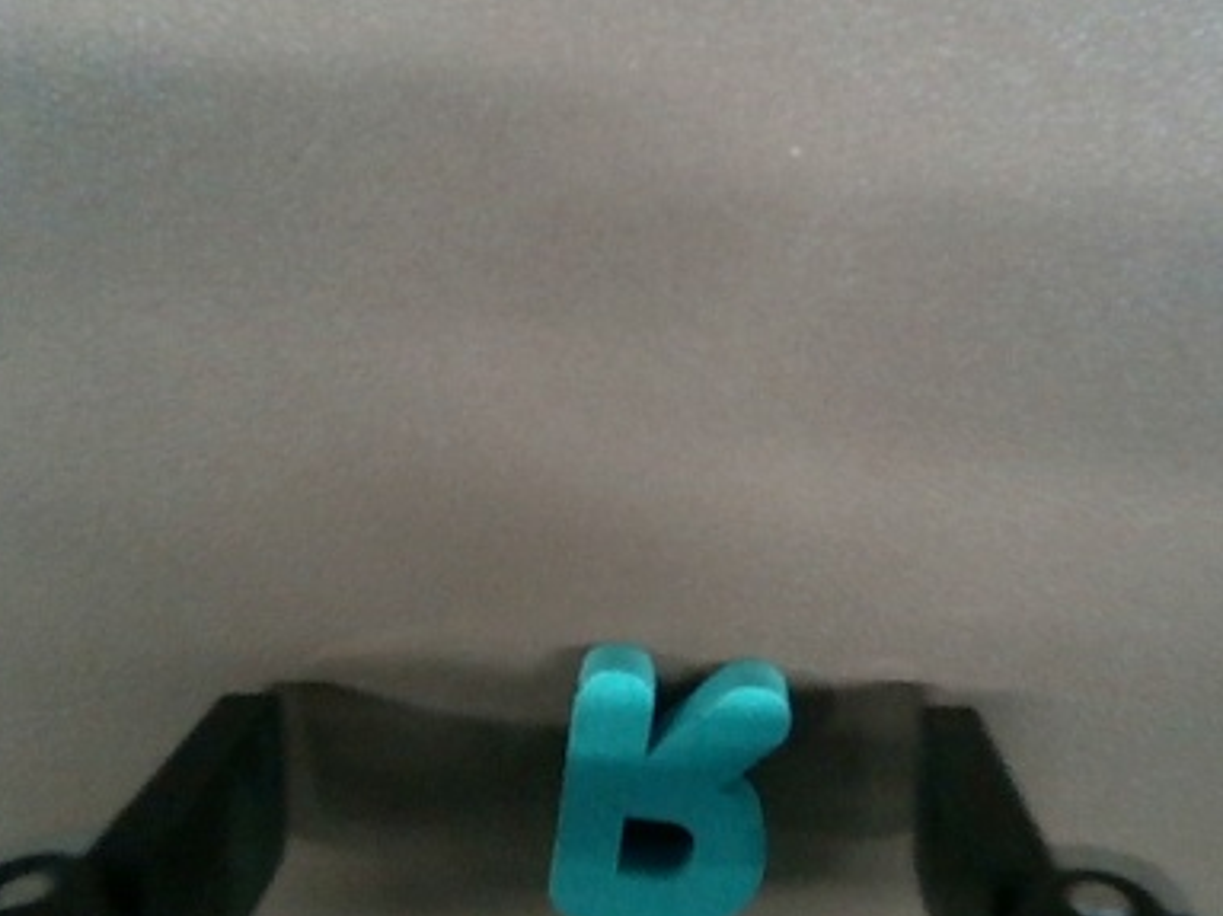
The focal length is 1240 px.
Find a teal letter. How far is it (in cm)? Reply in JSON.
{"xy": [662, 831], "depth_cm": 14.8}
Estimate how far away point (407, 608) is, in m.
0.146
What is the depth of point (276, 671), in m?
0.147
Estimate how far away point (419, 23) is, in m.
0.133
